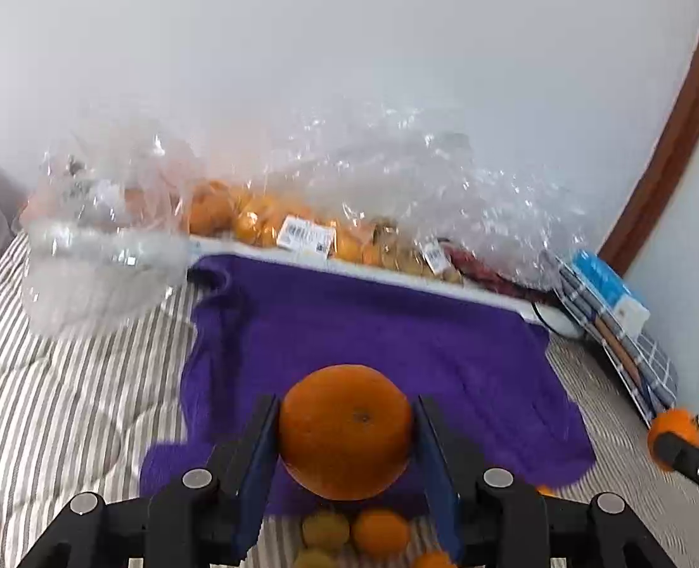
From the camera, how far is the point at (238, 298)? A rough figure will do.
Roughly 12 inches.
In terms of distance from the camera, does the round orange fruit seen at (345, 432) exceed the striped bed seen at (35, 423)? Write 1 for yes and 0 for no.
0
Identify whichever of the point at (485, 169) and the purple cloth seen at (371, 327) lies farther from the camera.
The point at (485, 169) is the farther one.
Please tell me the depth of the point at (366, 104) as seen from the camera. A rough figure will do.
About 18 inches.
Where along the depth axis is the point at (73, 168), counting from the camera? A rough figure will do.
It's about 10 inches away.
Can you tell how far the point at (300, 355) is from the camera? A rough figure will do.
It's 12 inches away.
